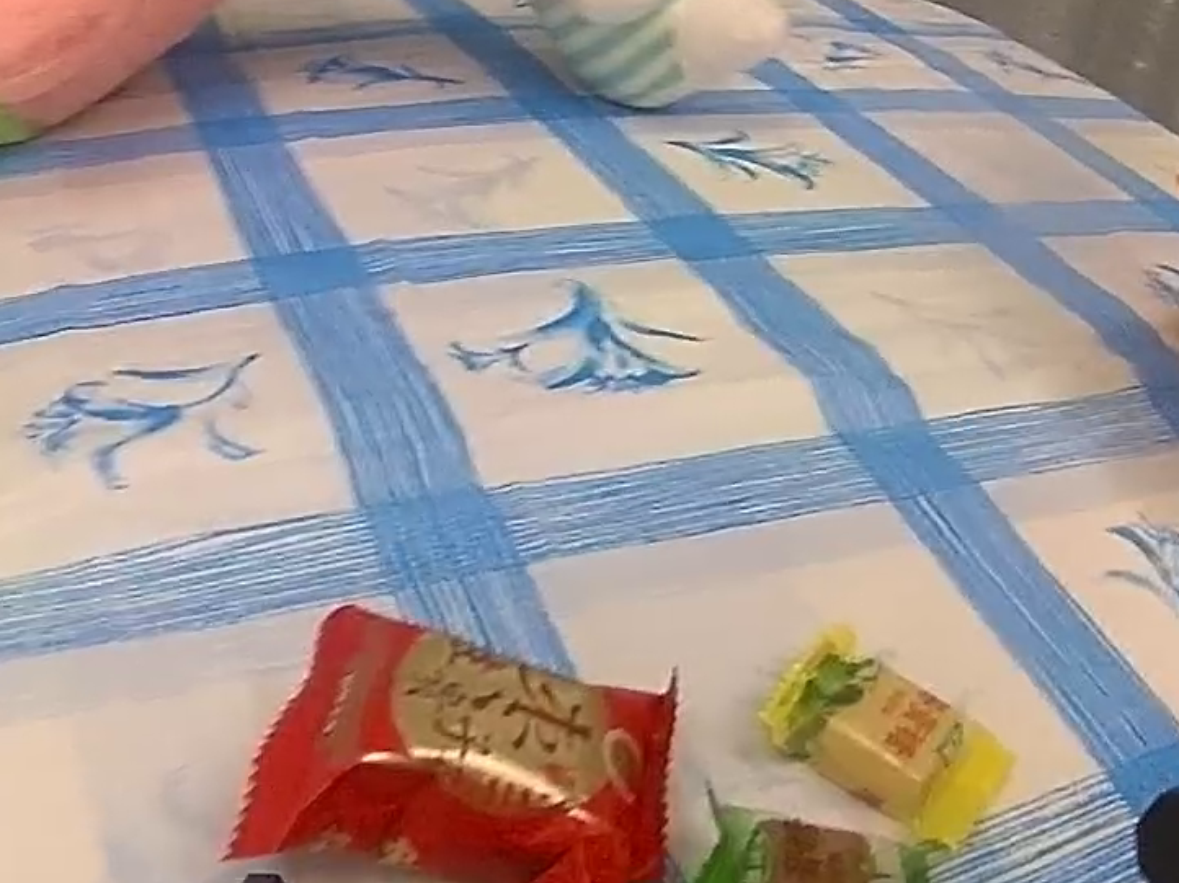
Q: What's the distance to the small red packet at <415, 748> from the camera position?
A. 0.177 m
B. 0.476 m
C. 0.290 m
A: A
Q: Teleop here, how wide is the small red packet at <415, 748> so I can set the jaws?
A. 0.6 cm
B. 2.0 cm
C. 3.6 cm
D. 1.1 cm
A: C
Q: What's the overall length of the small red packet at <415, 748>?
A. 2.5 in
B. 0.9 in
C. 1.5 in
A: A
